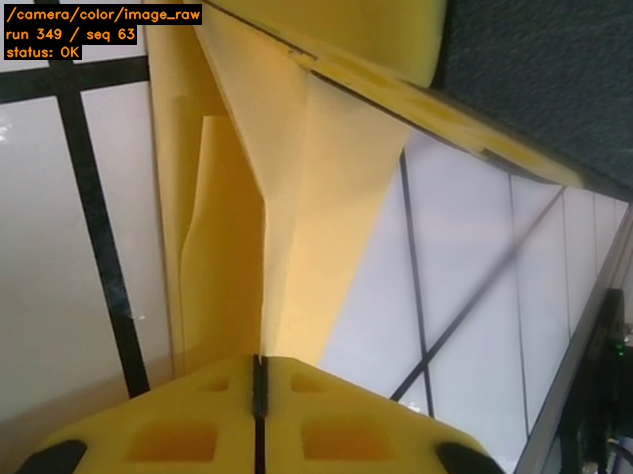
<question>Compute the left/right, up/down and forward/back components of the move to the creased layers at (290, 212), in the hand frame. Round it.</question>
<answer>1 cm right, 2 cm up and 3 cm forward to reach the creased layers at (290, 212).</answer>
